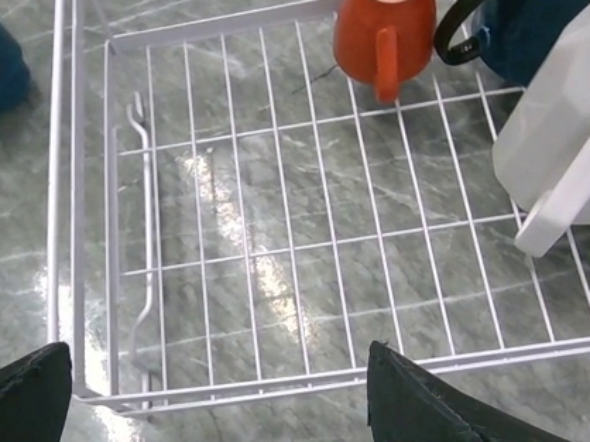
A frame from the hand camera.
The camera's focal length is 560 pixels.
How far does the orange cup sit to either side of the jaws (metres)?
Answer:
0.089 meters to the right, approximately.
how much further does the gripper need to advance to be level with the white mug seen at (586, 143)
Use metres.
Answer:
Around 0.124 meters forward.
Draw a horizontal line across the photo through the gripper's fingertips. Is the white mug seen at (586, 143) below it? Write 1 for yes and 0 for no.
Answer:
0.
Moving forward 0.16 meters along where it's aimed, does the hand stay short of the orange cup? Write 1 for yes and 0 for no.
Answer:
1
